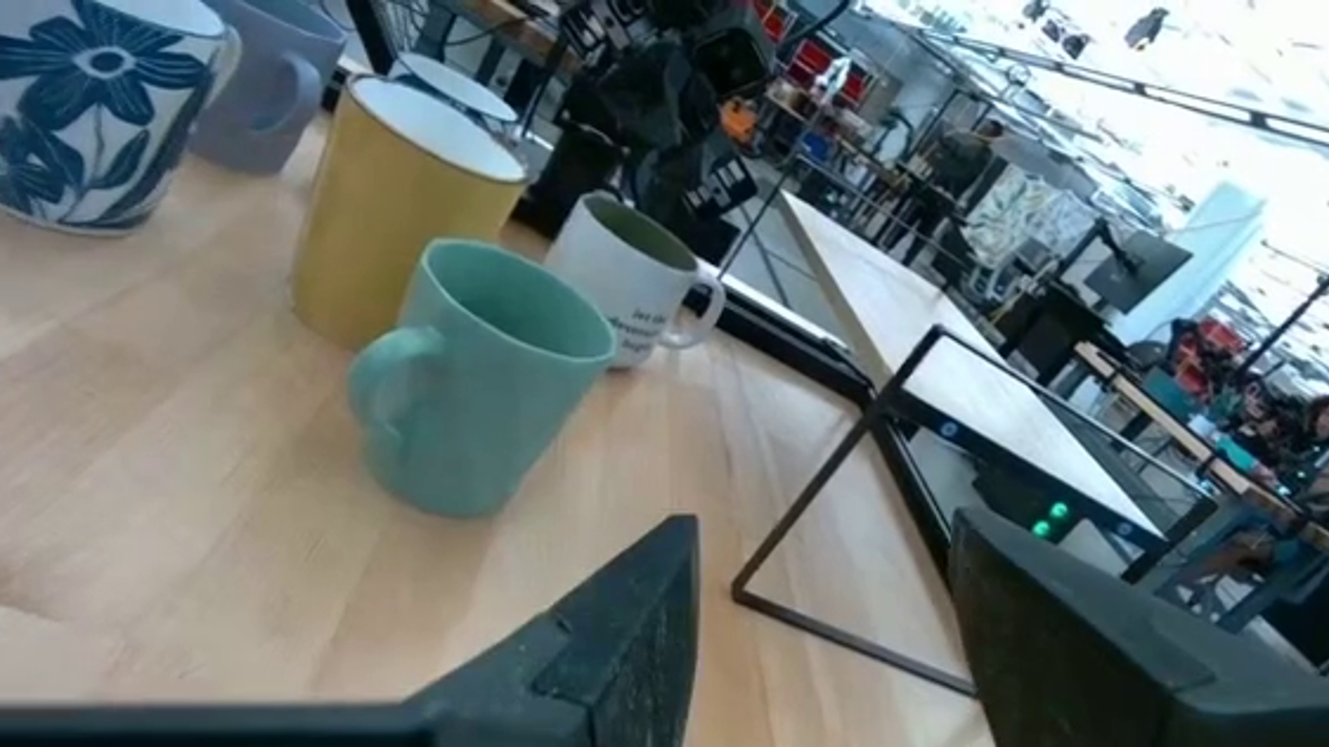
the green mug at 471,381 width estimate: 0.077 m.
